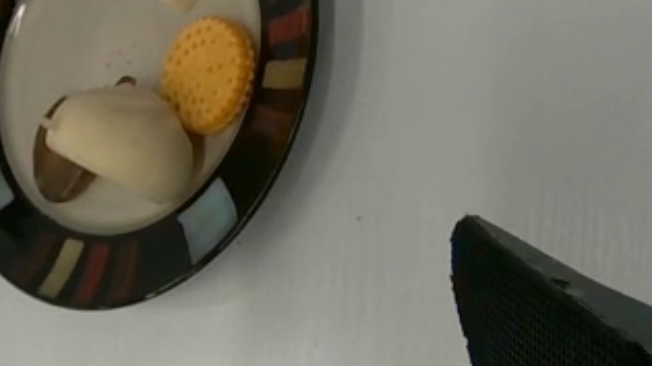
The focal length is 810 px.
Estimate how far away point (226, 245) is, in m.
0.31
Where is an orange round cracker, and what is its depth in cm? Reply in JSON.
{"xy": [210, 61], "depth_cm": 33.1}
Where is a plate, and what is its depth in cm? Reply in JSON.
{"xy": [52, 19], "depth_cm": 40.9}
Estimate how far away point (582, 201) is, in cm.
26.2
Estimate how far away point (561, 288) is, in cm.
10.7
